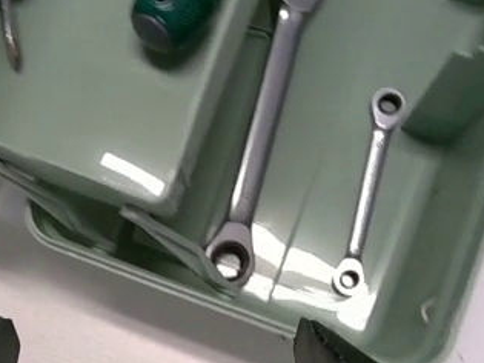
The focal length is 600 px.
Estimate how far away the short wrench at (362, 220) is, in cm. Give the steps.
Physical size ≈ 14.2 cm
Endpoints: (345, 298), (391, 89)
Size in pixels = sqrt((391 - 345)^2 + (298 - 89)^2) = 214 px
Depth = focal length * physical size / size in pixels = 600 * 14.2 / 214 = 39.8 cm
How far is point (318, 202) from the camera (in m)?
0.392
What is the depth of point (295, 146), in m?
0.400
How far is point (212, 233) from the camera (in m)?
0.385
